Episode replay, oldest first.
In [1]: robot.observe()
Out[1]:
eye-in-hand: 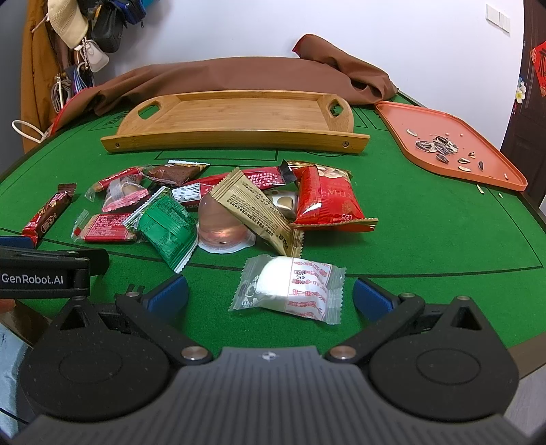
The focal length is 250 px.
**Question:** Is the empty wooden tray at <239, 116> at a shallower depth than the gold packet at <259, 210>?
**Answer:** No

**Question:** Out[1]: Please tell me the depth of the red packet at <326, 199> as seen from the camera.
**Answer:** About 17.9 centimeters

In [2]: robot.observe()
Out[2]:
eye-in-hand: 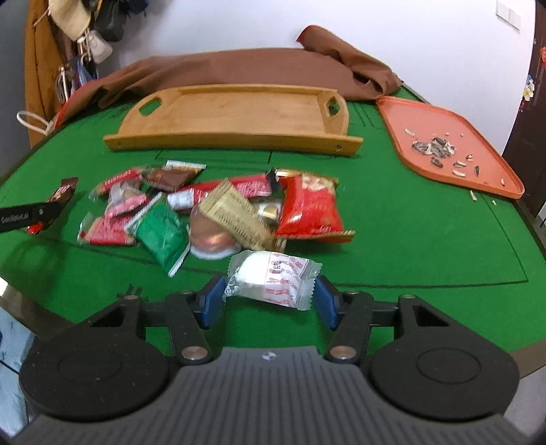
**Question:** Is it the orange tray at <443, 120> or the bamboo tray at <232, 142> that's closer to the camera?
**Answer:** The bamboo tray

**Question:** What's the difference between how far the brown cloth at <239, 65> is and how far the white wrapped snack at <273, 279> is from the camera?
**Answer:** About 38.6 centimeters

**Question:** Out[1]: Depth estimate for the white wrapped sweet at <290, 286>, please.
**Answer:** About 13.7 centimeters

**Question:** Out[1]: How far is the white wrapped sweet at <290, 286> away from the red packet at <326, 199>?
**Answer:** About 7.3 centimeters

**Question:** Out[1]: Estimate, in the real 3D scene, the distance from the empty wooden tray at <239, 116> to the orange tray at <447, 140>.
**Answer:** About 35.8 centimeters

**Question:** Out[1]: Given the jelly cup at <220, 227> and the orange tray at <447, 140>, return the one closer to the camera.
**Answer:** The jelly cup

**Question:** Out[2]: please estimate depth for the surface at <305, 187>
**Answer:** About 20.9 centimeters

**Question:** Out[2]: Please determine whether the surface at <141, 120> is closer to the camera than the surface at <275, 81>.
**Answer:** Yes

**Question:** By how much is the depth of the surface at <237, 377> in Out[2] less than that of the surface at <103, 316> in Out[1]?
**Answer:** 2.5 centimeters

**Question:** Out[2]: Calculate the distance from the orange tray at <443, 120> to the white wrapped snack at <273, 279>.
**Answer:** About 58.7 centimeters

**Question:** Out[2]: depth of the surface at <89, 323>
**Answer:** About 6.3 centimeters

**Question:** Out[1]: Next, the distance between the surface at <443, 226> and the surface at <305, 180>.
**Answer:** About 14.4 centimeters

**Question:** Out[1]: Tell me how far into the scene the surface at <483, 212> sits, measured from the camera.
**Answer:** About 22.5 centimeters

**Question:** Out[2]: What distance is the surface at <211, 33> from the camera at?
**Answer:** About 84.9 centimeters

